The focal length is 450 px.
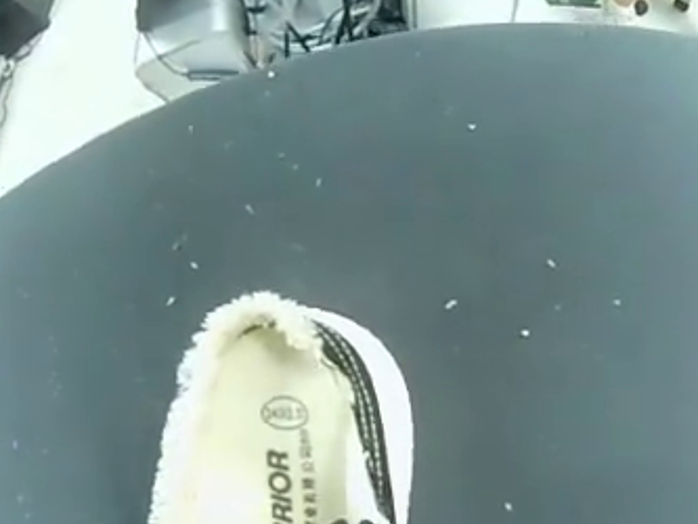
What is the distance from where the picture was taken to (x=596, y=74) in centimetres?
18.1

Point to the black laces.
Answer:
(369, 409)

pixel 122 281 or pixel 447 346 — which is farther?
pixel 122 281

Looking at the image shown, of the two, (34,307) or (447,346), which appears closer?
(447,346)

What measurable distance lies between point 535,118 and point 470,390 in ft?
0.40

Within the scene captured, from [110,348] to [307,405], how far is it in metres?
0.12

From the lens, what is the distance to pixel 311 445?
12.4 centimetres

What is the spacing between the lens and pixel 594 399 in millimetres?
149

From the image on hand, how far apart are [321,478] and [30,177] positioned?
10.14 inches

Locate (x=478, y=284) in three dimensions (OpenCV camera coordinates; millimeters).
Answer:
(50, 7, 167)

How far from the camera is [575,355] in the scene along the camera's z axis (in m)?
0.15

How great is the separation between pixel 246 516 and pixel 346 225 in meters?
0.12

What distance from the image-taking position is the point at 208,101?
21.0 cm

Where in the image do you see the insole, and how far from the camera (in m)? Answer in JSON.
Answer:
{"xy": [269, 506], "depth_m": 0.121}

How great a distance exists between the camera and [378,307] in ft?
0.56

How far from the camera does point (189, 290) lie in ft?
0.61

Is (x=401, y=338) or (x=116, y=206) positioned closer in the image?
(x=401, y=338)

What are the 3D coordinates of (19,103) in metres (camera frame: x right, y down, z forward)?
(-1.279, -0.733, 1.337)

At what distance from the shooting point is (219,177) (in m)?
0.20
